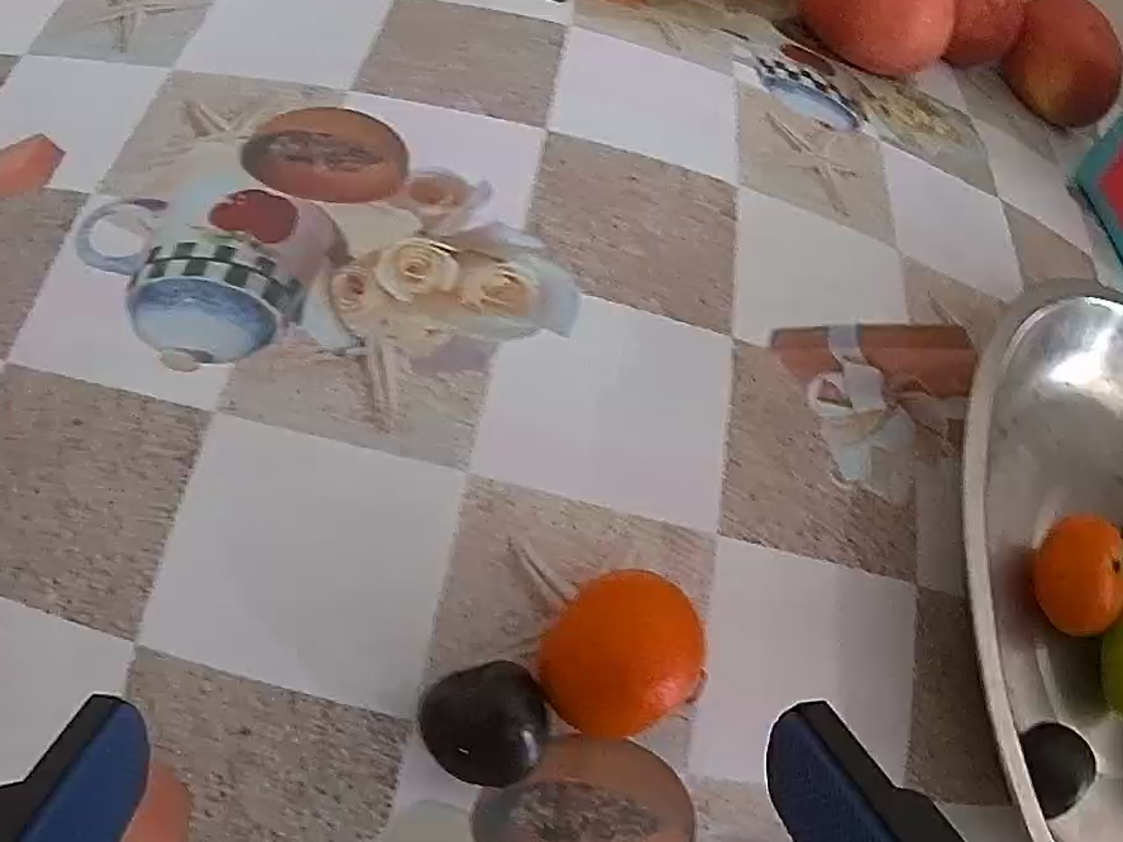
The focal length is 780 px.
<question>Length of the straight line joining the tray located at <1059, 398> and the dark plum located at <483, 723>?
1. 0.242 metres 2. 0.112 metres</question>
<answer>1</answer>
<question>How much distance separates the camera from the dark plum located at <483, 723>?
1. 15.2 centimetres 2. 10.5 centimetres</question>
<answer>1</answer>
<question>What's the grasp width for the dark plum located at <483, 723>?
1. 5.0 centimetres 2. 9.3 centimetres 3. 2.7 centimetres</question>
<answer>3</answer>
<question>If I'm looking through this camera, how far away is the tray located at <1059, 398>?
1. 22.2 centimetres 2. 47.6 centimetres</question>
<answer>1</answer>
